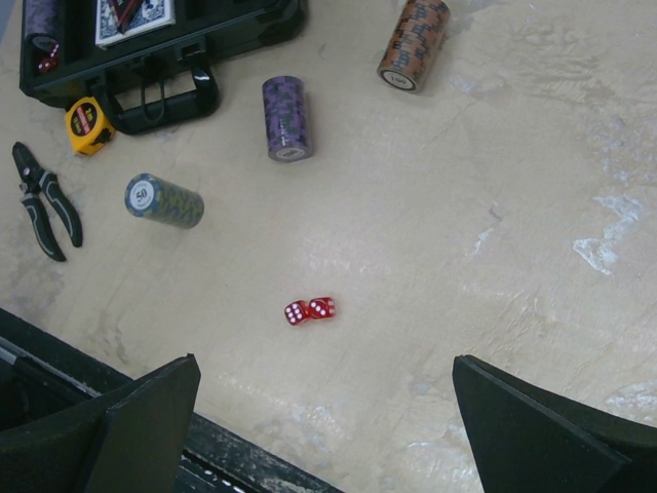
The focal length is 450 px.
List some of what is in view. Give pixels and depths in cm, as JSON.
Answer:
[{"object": "dice", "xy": [314, 307], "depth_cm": 37.9}, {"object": "yellow tape measure", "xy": [81, 124], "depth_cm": 50.0}, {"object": "case handle", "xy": [166, 104], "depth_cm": 45.6}]

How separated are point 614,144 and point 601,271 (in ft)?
0.319

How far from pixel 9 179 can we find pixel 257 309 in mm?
391

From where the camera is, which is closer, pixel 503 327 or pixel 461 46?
pixel 503 327

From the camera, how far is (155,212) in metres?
0.396

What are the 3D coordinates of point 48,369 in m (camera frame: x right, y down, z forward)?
(-0.314, 0.138, 0.496)

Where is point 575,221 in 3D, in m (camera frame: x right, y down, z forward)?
(0.187, -0.019, 0.334)

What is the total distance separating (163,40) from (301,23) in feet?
0.436

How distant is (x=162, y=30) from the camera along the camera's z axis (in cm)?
43.0

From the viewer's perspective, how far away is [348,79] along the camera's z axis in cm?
41.6

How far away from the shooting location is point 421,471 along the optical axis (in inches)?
13.65

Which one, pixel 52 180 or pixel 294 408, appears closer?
pixel 294 408

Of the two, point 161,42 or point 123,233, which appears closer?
point 161,42

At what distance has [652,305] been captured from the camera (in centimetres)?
30.9

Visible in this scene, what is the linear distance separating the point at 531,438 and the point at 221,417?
14.69 inches

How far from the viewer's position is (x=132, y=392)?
10.0cm

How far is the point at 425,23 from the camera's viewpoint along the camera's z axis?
0.358m

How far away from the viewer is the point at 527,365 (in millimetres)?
332
